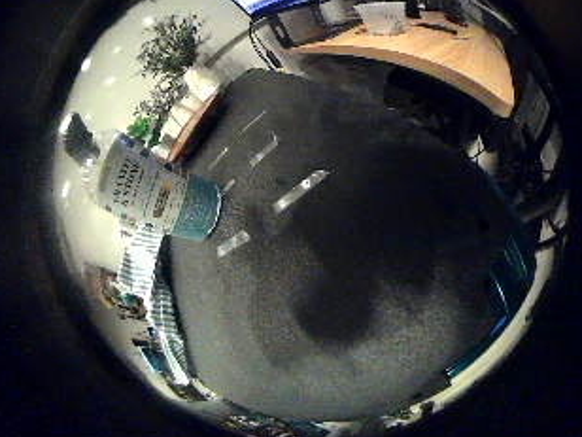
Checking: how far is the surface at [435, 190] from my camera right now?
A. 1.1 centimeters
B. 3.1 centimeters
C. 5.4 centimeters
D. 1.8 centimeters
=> C
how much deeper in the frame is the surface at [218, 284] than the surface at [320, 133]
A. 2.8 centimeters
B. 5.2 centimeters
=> A
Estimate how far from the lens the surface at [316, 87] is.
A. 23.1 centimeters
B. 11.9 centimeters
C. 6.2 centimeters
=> B
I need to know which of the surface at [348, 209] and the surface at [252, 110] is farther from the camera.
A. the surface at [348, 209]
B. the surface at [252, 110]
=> B
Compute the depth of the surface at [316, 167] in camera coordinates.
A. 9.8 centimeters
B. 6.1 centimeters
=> A
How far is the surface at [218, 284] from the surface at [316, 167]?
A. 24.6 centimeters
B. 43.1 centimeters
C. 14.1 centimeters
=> C
